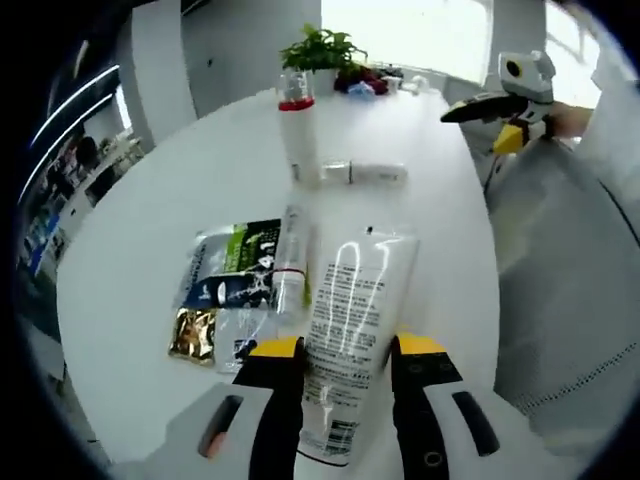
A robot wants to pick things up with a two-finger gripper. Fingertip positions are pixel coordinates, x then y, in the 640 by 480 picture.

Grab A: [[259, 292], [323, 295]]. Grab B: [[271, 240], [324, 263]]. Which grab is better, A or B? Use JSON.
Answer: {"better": "B", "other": "blocked"}

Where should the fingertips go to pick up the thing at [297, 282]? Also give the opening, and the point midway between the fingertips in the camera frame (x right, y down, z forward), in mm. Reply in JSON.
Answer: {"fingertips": [[271, 263], [319, 263]], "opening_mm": 49, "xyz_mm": [-46, 16, 209]}

